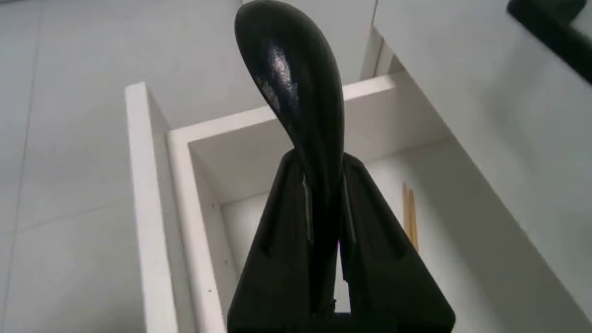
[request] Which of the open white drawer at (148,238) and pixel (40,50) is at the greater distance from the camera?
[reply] Pixel (40,50).
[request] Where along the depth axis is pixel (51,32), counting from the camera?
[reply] Around 47.3 inches.
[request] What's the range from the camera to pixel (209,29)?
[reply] Around 46.8 inches.
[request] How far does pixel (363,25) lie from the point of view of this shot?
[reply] Around 12.2 inches.
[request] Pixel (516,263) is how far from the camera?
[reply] Around 14.4 inches.
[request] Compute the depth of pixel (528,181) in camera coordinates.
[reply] Around 7.1 inches.
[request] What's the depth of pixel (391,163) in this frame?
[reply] Around 17.4 inches.
